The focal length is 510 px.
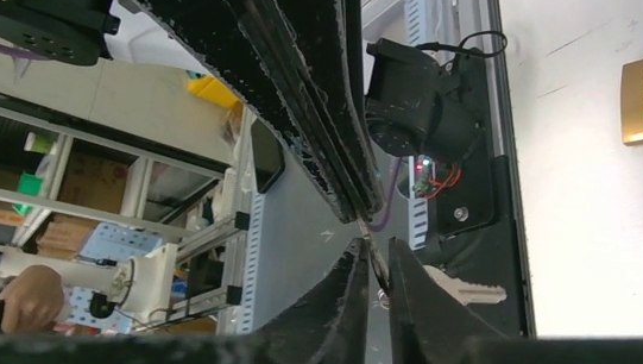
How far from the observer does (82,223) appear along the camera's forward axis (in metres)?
2.699

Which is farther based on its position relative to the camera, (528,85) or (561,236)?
(528,85)

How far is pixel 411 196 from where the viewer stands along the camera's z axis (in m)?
0.561

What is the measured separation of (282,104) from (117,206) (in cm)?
282.4

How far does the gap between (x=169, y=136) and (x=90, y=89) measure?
410mm

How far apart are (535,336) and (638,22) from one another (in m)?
0.271

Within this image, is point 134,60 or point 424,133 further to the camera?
point 424,133

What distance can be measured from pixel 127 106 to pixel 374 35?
221.5 cm

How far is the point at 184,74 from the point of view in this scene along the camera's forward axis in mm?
2888

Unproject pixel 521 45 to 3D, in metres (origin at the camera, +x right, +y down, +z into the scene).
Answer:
(0.198, -0.135, 0.489)

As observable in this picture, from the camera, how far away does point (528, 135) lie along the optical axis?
45.5 cm

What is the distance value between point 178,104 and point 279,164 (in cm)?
213.8

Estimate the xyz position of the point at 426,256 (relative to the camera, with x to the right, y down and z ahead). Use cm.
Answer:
(10.8, 7.6, 51.5)

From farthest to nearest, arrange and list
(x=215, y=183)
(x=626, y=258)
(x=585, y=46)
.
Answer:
1. (x=215, y=183)
2. (x=585, y=46)
3. (x=626, y=258)

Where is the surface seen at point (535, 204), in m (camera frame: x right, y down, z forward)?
(0.186, 0.019, 0.427)

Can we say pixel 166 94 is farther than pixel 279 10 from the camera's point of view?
Yes

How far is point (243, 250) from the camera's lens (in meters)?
0.868

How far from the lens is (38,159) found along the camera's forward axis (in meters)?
2.686

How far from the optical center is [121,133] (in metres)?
2.652

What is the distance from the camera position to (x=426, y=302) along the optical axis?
93 mm

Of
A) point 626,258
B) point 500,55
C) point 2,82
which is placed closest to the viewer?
point 626,258

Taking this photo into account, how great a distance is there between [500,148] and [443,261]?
0.123 m

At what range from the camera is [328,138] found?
0.134 meters
